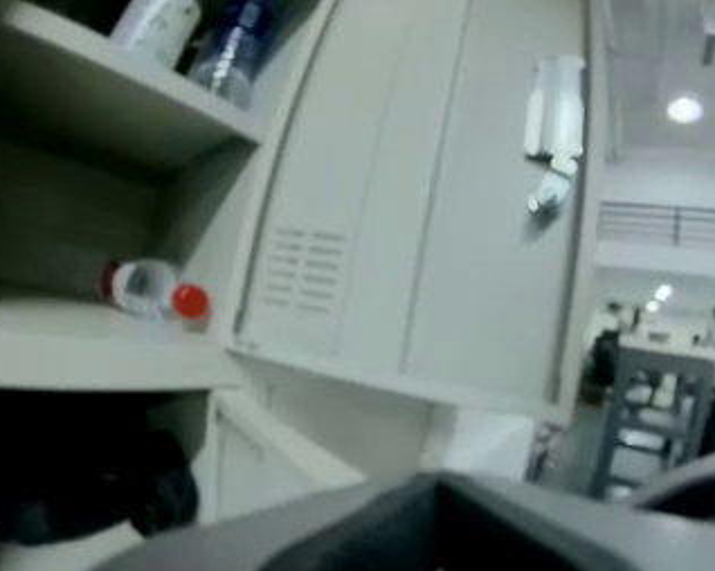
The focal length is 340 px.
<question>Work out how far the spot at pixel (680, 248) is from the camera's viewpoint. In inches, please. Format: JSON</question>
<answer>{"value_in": 158}</answer>
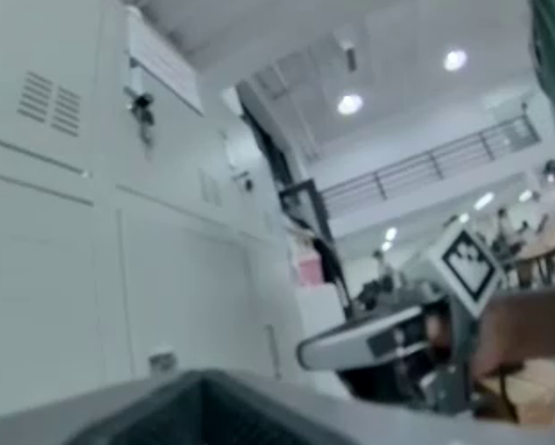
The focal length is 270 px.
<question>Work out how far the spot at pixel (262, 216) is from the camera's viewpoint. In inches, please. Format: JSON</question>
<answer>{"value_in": 27}</answer>
